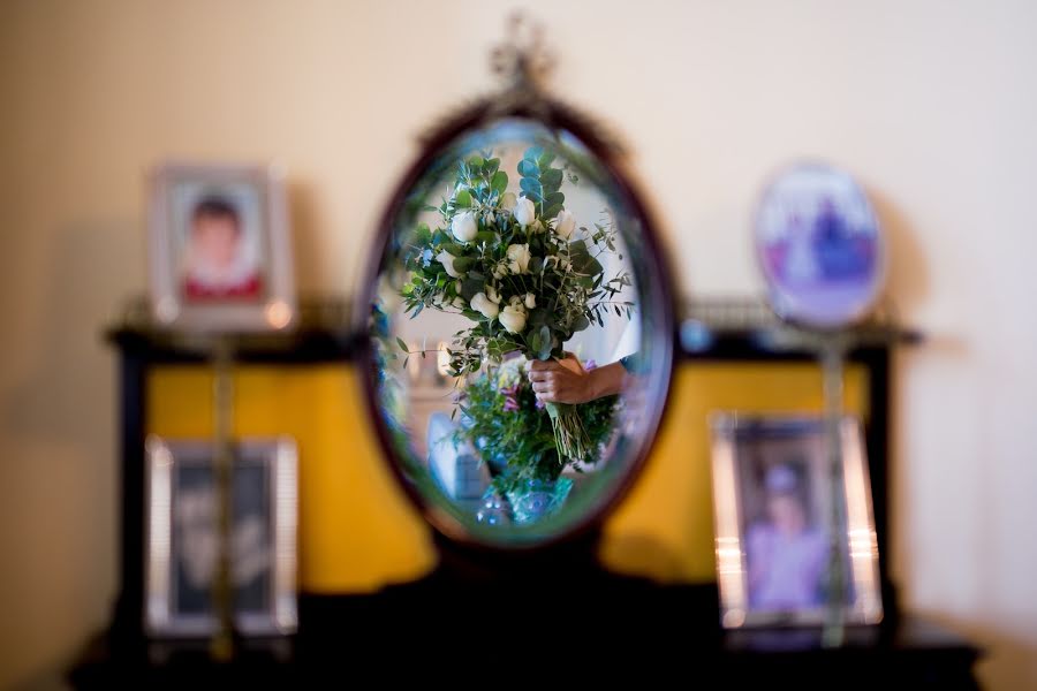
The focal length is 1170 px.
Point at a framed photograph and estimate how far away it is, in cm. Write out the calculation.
Position in the image: (789, 522)
Edge pixels: (766, 418), (810, 623)
Span in the image = sqrt((810 - 766)^2 + (623 - 418)^2) = 210 px
Actual span: about 20.6 cm
Depth = focal length * actual span / span in the image = 1170 * 20.6 / 210 = 114.8 cm
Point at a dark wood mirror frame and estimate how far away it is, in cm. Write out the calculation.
Position in the image: (653, 290)
Edge pixels: (519, 570), (532, 90)
Span in the image = sqrt((532 - 519)^2 + (570 - 90)^2) = 480 px
Actual span: about 46.5 cm
Depth = focal length * actual span / span in the image = 1170 * 46.5 / 480 = 113.3 cm
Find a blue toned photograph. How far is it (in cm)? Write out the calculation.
Position in the image: (819, 247)
Edge pixels: (802, 164), (835, 326)
Span in the image = sqrt((835 - 802)^2 + (326 - 164)^2) = 165 px
Actual span: about 16.4 cm
Depth = focal length * actual span / span in the image = 1170 * 16.4 / 165 = 116.3 cm
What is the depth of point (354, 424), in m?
1.14
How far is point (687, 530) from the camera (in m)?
1.18
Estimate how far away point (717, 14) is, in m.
1.20
